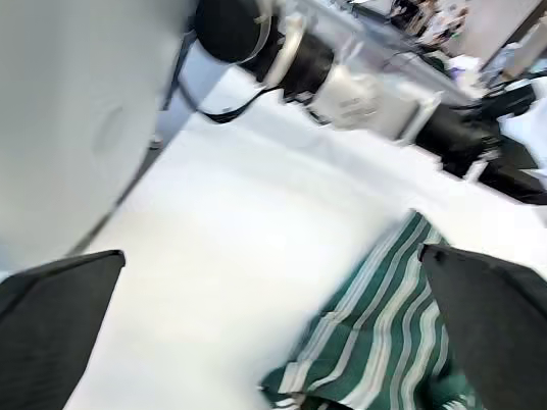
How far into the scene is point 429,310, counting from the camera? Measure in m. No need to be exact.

0.27

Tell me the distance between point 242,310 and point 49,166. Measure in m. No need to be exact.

0.14

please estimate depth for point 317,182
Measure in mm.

352

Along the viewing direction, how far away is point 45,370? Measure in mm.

65

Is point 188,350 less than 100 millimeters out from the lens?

No

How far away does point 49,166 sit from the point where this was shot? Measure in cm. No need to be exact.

14

